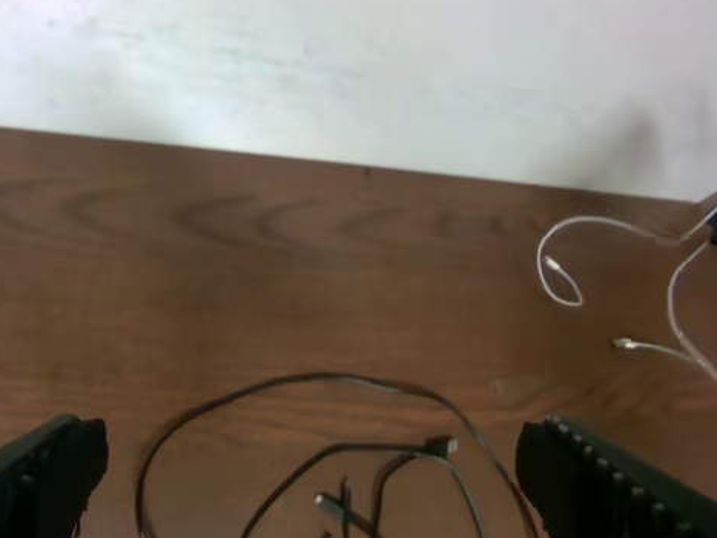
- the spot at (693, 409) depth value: 68.5 cm.
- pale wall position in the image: (312, 68)
